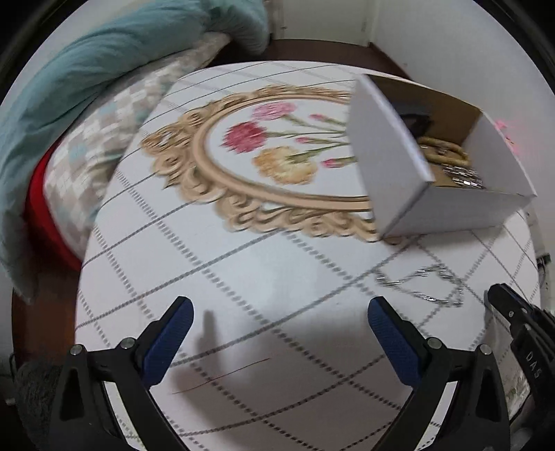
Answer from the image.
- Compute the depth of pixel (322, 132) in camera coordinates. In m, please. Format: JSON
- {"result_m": 0.192}
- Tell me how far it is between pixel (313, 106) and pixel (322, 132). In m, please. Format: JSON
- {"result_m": 0.050}
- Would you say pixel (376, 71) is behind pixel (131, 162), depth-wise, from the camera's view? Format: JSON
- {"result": true}
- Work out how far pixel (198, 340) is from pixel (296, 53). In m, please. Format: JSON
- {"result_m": 1.853}
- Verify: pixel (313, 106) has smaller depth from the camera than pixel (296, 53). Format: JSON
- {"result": true}
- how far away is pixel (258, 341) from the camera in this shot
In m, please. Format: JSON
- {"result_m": 0.124}
